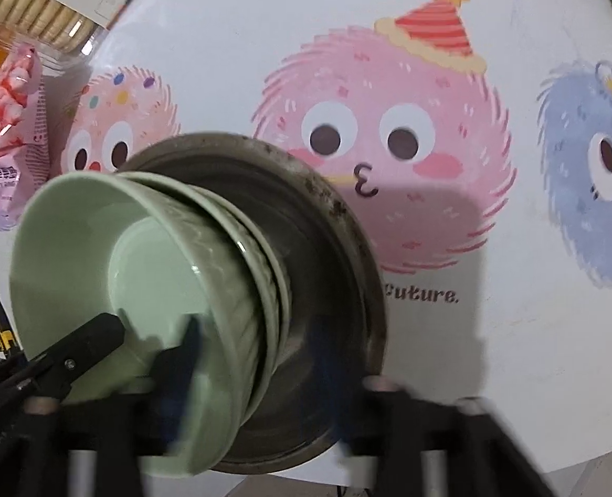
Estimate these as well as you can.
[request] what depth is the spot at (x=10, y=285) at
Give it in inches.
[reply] Its depth is about 3.7 in.
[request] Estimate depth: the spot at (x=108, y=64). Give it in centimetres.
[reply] Roughly 21.3 cm.
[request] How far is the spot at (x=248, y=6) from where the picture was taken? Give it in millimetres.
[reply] It's roughly 186 mm from the lens.
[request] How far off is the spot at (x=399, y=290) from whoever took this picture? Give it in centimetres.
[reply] Roughly 17.8 cm.
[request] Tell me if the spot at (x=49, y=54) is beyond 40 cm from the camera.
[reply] no
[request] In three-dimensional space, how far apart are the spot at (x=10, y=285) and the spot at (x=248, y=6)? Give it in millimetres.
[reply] The distance is about 233 mm.
